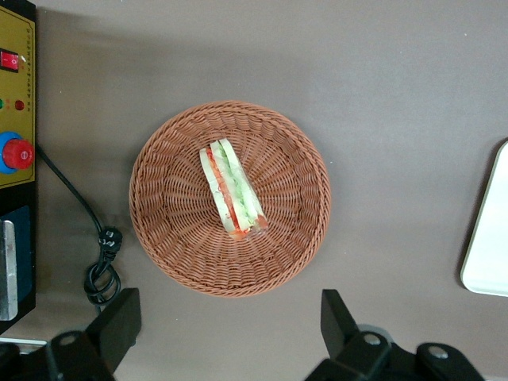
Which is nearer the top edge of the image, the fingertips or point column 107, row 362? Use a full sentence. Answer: The fingertips are nearer the top of the image than point column 107, row 362.
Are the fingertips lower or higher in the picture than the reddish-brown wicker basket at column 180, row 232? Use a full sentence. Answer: The fingertips are lower in the picture.
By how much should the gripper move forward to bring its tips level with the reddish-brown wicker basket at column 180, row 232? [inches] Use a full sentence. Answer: Along the tool axis, the reddish-brown wicker basket at column 180, row 232 sits beyond the tool tip by 13.1 inches.
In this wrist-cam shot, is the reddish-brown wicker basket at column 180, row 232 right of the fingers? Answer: nope
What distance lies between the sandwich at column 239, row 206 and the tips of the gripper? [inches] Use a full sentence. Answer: The sandwich at column 239, row 206 lies roughly 8.8 inches from the fingertips.
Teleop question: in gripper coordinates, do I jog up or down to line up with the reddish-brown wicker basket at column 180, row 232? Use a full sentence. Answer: To aim directly at the reddish-brown wicker basket at column 180, row 232, the end effector must shift, in its own frame, down.
